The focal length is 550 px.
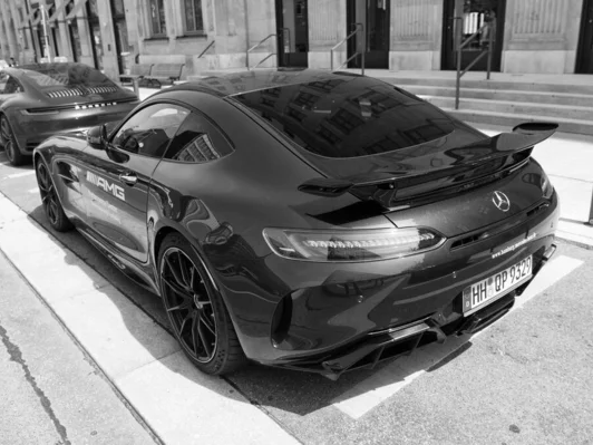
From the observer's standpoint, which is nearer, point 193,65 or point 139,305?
point 139,305

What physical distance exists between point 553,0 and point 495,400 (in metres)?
10.9

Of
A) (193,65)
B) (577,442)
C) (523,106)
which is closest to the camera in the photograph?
(577,442)

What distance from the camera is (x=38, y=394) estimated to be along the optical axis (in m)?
3.00

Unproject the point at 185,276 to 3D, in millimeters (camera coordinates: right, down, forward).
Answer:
(-605, 292, 3003)

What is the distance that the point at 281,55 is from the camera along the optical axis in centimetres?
1928

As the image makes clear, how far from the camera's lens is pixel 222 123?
3.03m

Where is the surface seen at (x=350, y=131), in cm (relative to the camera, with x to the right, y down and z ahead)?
(29, -49, 292)

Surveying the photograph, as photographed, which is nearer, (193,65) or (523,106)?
(523,106)

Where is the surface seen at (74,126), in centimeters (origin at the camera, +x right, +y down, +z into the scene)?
(-329, -142, 818)

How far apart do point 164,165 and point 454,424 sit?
2.10 metres

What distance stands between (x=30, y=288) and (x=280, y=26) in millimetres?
16513

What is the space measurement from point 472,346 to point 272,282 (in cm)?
145

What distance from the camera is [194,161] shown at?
10.1 ft

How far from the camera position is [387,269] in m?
2.31

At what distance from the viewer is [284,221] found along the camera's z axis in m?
2.42

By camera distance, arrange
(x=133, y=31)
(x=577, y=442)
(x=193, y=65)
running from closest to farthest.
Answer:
1. (x=577, y=442)
2. (x=193, y=65)
3. (x=133, y=31)

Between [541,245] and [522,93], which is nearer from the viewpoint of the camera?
[541,245]

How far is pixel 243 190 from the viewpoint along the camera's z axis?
8.75ft

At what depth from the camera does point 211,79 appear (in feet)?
11.9

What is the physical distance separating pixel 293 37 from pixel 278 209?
56.5 ft

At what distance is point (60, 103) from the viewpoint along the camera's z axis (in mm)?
8176

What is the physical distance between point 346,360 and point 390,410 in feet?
1.54
